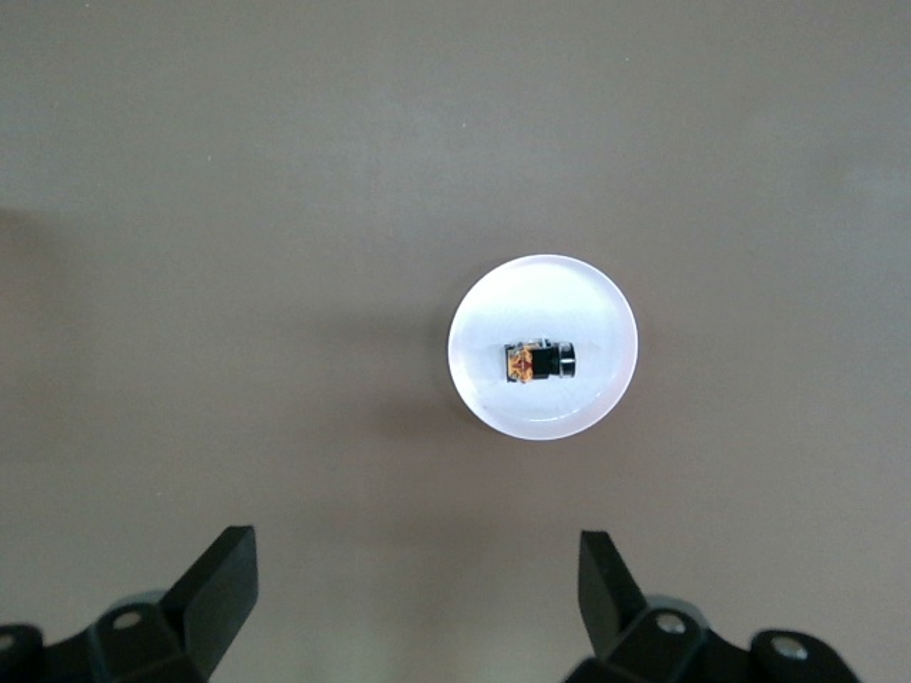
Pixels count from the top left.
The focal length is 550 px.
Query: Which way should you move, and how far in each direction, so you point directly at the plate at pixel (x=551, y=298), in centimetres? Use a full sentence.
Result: Getting the TCP in line with the plate takes 10.5 cm to the right and 6.0 cm up.
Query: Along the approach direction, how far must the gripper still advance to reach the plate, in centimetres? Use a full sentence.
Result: Counting only the direction the gripper points, the plate is ahead of the jaw tips by 38.8 cm.
